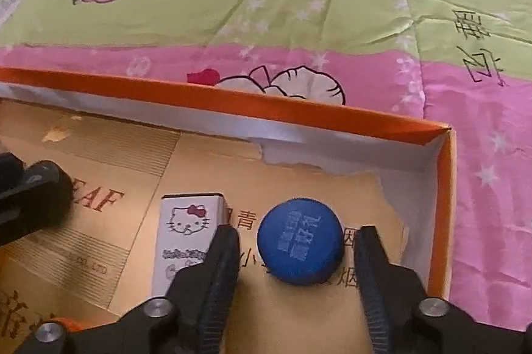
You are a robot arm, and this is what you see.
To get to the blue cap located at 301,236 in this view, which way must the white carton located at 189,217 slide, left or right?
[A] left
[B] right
B
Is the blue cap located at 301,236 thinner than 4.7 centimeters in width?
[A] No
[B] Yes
B
